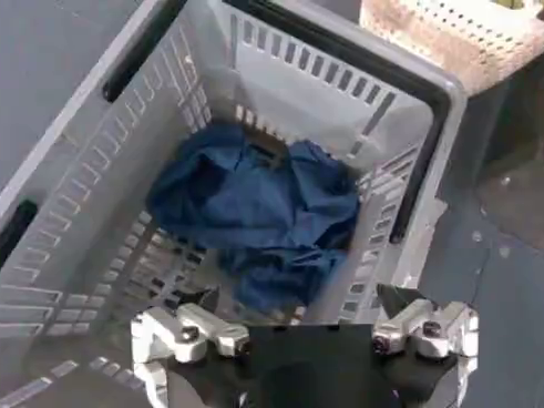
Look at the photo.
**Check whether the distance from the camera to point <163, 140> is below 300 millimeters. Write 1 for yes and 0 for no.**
0

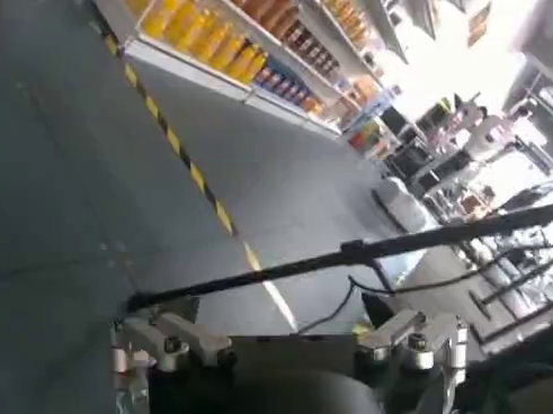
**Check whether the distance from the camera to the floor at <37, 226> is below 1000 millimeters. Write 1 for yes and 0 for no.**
1

